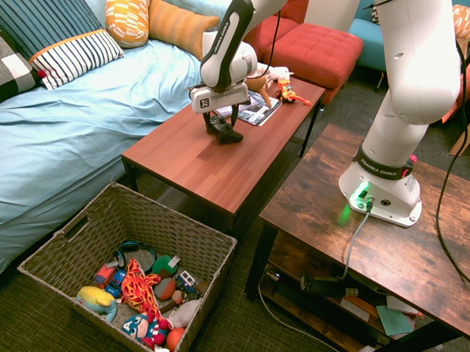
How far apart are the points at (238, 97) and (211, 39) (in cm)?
22.4
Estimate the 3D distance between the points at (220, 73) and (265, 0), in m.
0.197
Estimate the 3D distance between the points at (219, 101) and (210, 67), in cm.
21.8
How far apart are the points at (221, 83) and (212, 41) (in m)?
0.146
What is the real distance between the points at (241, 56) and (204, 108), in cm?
23.6
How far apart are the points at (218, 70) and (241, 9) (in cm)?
15.6
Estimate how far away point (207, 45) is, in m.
0.821
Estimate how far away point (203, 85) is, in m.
0.915
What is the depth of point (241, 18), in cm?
64.1
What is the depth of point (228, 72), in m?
0.739
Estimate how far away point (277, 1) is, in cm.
62.9
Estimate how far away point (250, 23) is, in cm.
64.6
